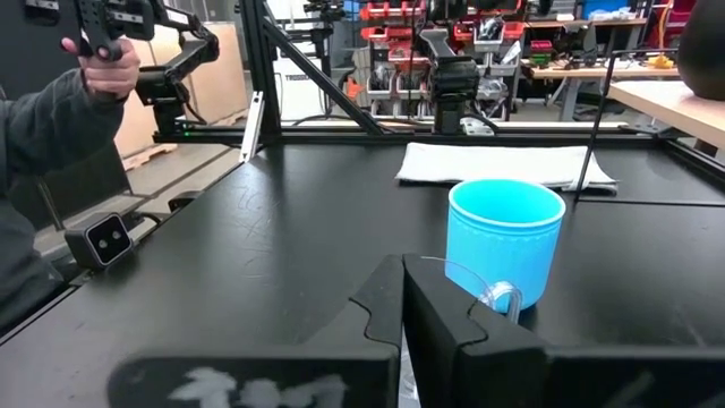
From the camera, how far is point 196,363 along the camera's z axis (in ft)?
0.113

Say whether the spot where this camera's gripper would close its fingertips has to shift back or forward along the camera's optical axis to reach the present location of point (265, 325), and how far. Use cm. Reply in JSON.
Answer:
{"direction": "forward", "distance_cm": 19.9}

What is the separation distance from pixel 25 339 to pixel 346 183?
39.6cm

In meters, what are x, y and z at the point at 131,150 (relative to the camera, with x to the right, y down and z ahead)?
(-1.962, -0.470, 3.071)

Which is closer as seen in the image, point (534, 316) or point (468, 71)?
point (534, 316)

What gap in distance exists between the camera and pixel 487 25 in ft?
6.520

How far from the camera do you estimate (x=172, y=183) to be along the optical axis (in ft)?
9.523

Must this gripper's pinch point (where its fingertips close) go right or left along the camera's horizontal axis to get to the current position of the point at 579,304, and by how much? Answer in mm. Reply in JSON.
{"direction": "right", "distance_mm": 175}

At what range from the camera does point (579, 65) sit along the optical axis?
7.188ft

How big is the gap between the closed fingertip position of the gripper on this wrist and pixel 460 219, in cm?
17.9

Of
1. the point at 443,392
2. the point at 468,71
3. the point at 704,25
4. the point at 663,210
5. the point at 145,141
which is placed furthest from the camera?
the point at 145,141

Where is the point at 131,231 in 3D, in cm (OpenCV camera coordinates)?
(-29.8, 3.4, 46.7)

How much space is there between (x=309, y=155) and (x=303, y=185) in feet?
0.456

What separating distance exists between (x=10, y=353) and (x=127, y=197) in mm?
2826

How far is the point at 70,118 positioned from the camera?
48.9 cm

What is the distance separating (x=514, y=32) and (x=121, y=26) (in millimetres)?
2087

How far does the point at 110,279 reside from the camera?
1.223 ft

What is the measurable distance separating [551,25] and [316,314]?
371.0 centimetres

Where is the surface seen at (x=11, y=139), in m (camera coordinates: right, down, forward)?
(-0.484, -0.090, 0.498)

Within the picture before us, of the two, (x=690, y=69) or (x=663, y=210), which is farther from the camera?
(x=663, y=210)

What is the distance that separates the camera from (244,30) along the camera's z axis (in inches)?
26.58

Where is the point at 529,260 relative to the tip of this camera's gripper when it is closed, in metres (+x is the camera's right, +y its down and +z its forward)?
(0.111, 0.021, 0.158)

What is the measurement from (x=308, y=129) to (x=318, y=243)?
0.432 meters

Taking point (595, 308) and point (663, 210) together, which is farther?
point (663, 210)

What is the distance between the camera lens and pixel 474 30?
2029 millimetres

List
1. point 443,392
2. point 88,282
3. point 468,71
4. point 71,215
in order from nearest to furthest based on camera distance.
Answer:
point 443,392, point 88,282, point 468,71, point 71,215

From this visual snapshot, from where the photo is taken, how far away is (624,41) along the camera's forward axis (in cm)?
349.2
